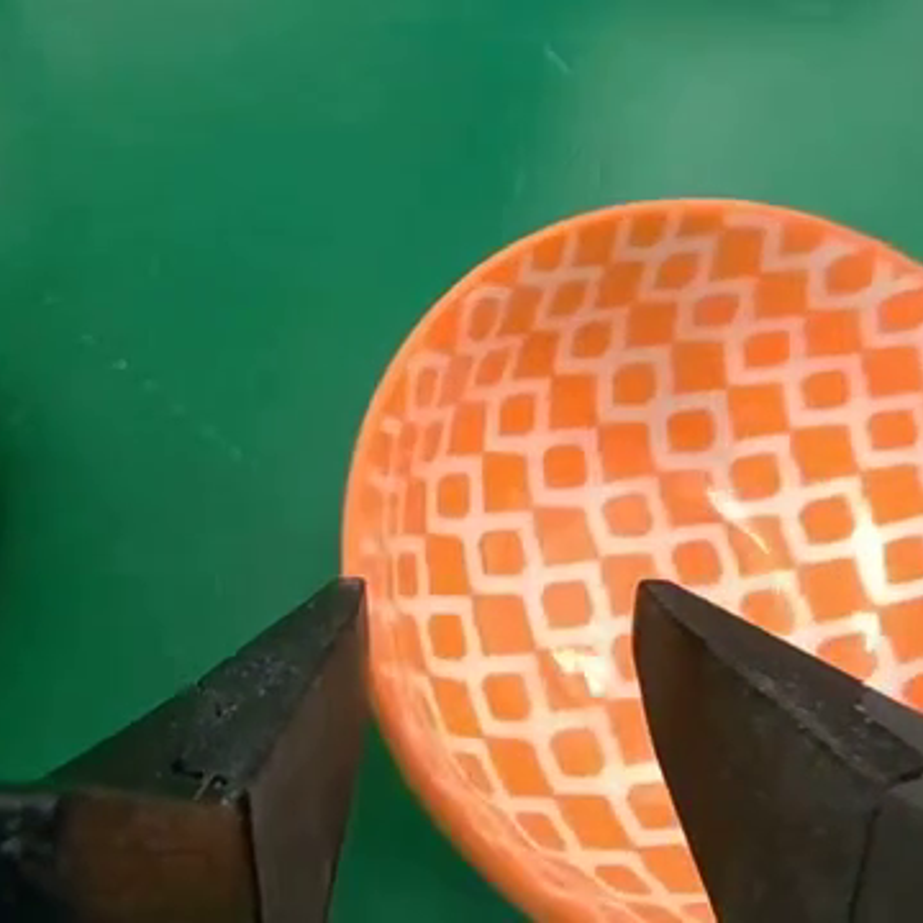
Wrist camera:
Q1. Is a red-orange bowl visible? Yes or no?
A1. yes

